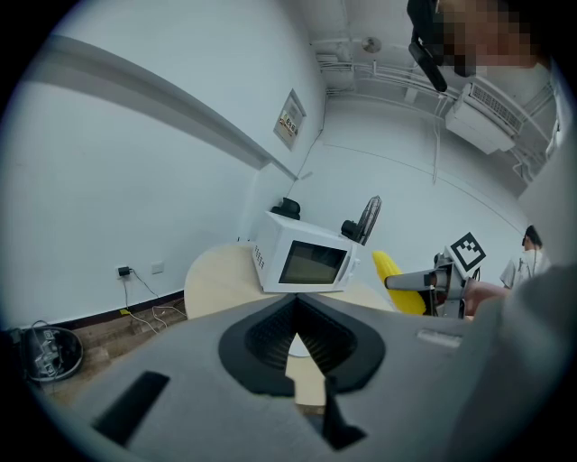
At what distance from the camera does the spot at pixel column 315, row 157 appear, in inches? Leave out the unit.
73.1
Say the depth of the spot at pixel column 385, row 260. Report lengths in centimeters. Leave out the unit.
24.2
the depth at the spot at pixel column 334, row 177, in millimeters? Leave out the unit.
1751
